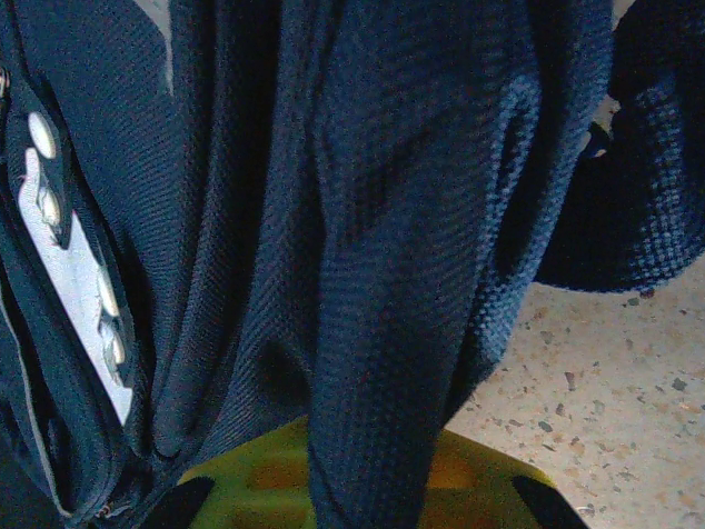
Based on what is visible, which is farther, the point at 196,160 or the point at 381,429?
the point at 196,160

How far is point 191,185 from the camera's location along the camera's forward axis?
0.288 ft

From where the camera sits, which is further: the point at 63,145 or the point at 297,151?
the point at 63,145

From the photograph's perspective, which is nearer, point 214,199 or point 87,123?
point 214,199

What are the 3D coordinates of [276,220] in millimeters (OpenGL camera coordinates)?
(-12, 7, -69)

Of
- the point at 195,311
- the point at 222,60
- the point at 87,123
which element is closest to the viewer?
the point at 222,60

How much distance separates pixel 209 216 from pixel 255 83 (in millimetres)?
27

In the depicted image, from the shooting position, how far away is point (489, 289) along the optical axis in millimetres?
60

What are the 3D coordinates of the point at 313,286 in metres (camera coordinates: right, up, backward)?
(-0.006, -0.004, -0.071)

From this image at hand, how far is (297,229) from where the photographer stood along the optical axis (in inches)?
2.63

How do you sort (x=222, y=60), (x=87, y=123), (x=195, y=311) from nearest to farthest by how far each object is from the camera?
(x=222, y=60), (x=195, y=311), (x=87, y=123)

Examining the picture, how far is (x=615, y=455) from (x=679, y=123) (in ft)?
0.257

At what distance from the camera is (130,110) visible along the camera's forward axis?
0.102m

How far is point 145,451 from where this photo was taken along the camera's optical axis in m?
0.149

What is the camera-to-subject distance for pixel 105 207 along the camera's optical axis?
12.9 centimetres

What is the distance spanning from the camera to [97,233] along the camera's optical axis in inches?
5.12

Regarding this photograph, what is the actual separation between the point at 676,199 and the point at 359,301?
1.95 inches

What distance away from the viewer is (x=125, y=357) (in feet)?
0.445

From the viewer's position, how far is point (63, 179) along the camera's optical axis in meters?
0.137

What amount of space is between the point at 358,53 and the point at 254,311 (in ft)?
0.157

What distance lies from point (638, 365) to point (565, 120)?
0.067m

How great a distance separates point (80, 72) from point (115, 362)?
3.47 inches

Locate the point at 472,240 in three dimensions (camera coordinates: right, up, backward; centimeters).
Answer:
(1.4, 0.3, -5.3)
